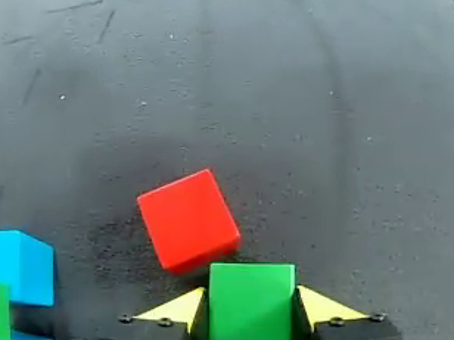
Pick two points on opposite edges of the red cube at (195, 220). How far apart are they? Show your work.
Physical size ~ 3.1 cm
Endpoints: (150, 239), (227, 207)
Size in the image = sqrt((227 - 150)**2 + (239 - 207)**2) = 83 px
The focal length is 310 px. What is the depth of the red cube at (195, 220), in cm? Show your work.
Depth = focal length * physical size / size in the image = 310 * 3.1 / 83 = 11.6 cm
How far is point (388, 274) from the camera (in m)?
0.136
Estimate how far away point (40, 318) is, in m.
0.113
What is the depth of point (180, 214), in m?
0.112
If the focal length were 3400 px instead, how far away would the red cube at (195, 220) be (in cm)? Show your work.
Depth = focal length * physical size / size in the image = 3400 * 3.1 / 83 = 127.0 cm
